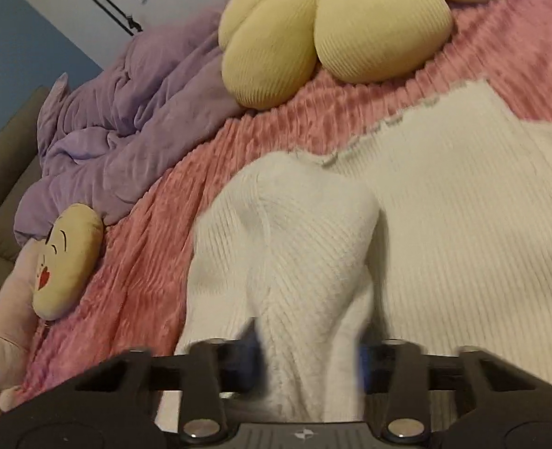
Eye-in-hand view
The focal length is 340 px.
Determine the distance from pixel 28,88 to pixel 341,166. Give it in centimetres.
about 220.9 centimetres
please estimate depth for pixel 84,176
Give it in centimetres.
about 76.3 centimetres
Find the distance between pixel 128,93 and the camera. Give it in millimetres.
about 799 millimetres
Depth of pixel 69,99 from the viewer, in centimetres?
about 104.9 centimetres
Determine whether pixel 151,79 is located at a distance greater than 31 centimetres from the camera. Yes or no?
yes
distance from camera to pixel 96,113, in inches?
about 36.7 inches
